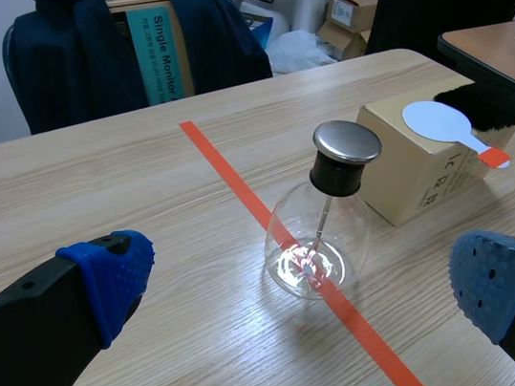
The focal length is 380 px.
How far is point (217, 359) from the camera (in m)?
0.309
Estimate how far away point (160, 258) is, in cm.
37.1
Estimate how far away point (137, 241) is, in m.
0.101
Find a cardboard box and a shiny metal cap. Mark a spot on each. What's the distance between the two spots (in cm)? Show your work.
Cardboard box: at (417, 171), depth ≈ 37.0 cm
Shiny metal cap: at (344, 141), depth ≈ 26.2 cm
Gap across the image ≈ 9.2 cm
Depth gap = 37.0 − 26.2 = 10.8 cm
Distance = √(gap across the image² + depth gap²) = √(9.2² + 10.8²) = 14.2 cm
